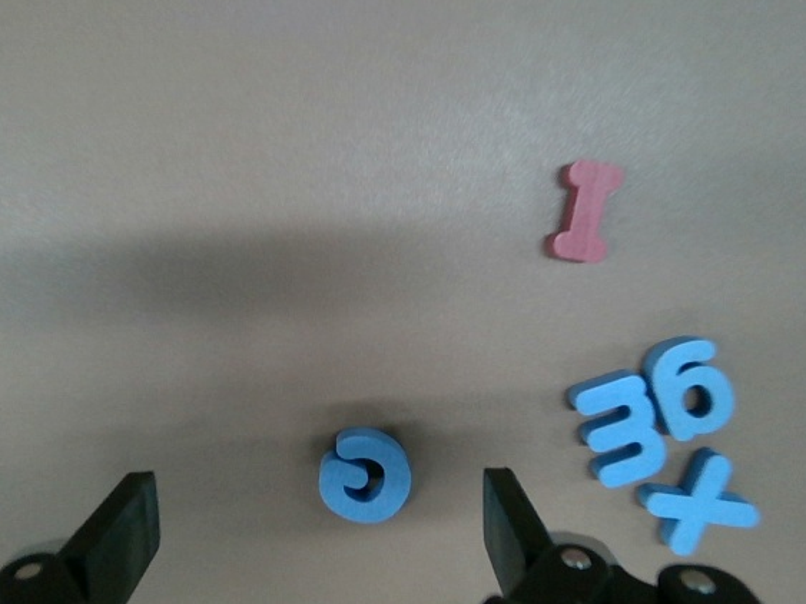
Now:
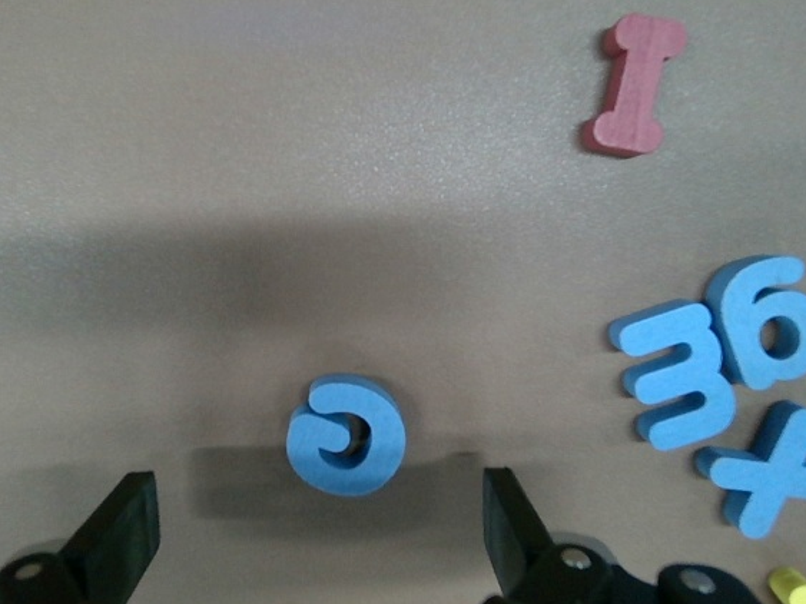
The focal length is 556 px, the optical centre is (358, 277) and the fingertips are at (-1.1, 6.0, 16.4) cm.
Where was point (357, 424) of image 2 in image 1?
[373, 467]
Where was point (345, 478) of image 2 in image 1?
[364, 509]
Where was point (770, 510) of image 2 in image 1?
[694, 533]
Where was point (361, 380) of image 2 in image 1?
[376, 433]
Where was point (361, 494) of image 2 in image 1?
[377, 521]
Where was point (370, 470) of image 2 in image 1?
[383, 502]
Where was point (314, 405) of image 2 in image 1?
[340, 452]
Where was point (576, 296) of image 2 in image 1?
[542, 367]
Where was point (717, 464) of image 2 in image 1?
[653, 498]
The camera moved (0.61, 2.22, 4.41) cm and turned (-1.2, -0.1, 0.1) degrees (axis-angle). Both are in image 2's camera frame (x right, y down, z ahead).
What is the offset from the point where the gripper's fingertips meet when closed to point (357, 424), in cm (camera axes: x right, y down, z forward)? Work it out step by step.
In image 1: (373, 467)
Lens distortion: small
Without the rotation = (373, 467) rotated by (1.2, 0.1, -0.1) degrees = (374, 454)
Shift in y = 454 - 424 = 30 px
Pixels from centre = 454 - 277 = 177 px
Depth = (focal length * move down - pixels from centre * move ahead) / shift = (556 * 2.22 - 177 * 4.41) / 30 = (1234.32 - 780.57) / 30 = 453.75 / 30 = 15.1 cm
Right of the camera = (x - centre x) * depth / focal length = (357 - 358) * 15.1 / 556 = 0.0 cm
Down from the camera = (y - centre y) * depth / focal length = (424 - 277) * 15.1 / 556 = 4.0 cm
From the fingertips = (right, down, depth) - fingertips = (0.0, 4.0, 15.1) - (-1.1, 6.0, 16.4) = (1.1, -2.0, -1.3) cm
If I closed now, would that point be between the fingertips? no
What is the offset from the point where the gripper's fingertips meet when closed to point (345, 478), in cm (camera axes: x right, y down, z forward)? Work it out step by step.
In image 1: (364, 509)
Lens distortion: small
Without the rotation = (364, 509) rotated by (1.2, 0.1, -0.1) degrees = (365, 495)
Shift in x = 365 - 345 = 20 px
Pixels from centre = 365 - 358 = 7 px
Depth = (focal length * move right - pixels from centre * move ahead) / shift = (556 * 0.61 - 7 * 4.41) / 20 = (339.16 - 30.87) / 20 = 308.29 / 20 = 15.4 cm
Right of the camera = (x - centre x) * depth / focal length = (345 - 358) * 15.4 / 556 = -0.4 cm
Down from the camera = (y - centre y) * depth / focal length = (478 - 277) * 15.4 / 556 = 5.6 cm
From the fingertips = (right, down, depth) - fingertips = (-0.4, 5.6, 15.4) - (-1.1, 6.0, 16.4) = (0.7, -0.4, -1.0) cm
If I closed now, would that point be between the fingertips? yes
